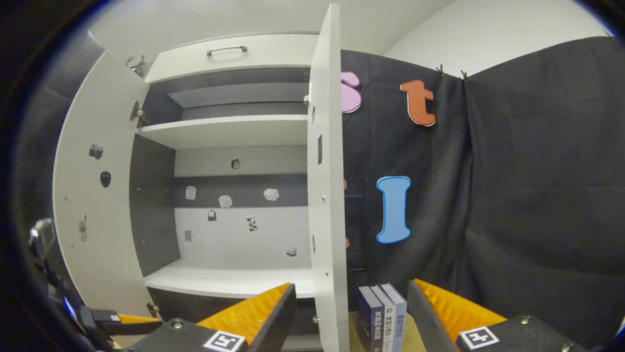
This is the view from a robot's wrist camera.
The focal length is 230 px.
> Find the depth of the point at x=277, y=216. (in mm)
around 745 mm
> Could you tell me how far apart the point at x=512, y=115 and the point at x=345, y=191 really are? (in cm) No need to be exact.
around 78 cm
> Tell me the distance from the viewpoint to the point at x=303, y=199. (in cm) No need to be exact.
around 76 cm
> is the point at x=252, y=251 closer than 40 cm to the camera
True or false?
false
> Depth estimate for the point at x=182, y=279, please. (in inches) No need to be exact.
around 19 in
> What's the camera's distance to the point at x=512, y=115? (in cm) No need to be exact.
around 59 cm
